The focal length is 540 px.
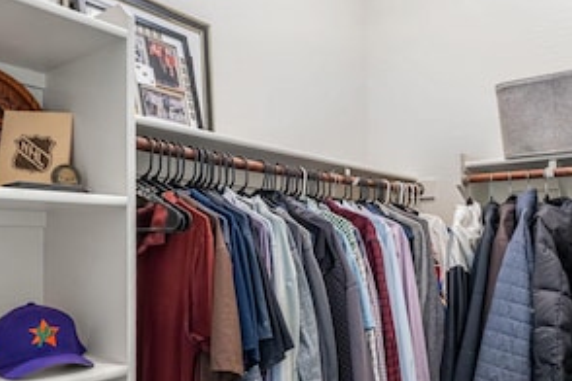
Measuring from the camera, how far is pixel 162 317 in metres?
1.23

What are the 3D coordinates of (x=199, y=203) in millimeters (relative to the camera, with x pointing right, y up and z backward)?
(-201, -37, -1301)

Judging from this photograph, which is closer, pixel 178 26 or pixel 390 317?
pixel 390 317

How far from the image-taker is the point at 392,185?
2.12 m

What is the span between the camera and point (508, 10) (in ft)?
7.54

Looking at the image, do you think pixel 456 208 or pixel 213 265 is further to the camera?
pixel 456 208

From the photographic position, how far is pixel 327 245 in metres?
1.45

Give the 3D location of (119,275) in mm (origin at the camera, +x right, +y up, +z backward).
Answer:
(-346, -184, -1145)

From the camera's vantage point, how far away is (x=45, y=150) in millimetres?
1254

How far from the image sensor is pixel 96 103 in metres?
1.26

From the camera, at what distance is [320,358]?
1291 mm

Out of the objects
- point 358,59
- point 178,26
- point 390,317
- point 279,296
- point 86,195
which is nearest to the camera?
point 86,195

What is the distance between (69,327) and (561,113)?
1.64m

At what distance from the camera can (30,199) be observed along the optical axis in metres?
1.01

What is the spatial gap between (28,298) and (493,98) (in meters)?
1.90

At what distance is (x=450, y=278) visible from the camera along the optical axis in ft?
6.05

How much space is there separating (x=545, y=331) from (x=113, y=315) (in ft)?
4.07

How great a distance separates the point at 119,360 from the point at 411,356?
87 centimetres

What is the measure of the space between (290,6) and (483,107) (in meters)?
0.92

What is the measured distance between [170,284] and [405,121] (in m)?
1.67

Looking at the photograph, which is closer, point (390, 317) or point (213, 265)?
point (213, 265)

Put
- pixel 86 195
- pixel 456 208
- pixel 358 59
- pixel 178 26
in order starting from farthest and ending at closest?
pixel 358 59
pixel 456 208
pixel 178 26
pixel 86 195

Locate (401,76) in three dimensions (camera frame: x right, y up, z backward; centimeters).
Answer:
(56, 53, -261)
